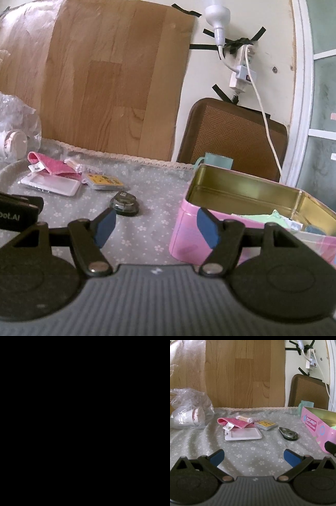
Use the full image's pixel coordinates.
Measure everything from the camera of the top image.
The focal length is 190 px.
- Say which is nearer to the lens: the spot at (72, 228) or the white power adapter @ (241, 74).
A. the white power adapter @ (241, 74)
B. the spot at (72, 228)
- B.
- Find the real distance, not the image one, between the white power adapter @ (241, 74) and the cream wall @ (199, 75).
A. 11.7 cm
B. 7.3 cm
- A.
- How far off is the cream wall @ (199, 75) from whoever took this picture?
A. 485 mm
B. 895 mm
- A.
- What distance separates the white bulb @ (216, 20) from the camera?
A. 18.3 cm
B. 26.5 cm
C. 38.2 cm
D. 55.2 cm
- C.
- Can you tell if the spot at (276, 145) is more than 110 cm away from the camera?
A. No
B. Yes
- A.
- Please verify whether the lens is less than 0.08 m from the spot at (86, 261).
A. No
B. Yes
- B.
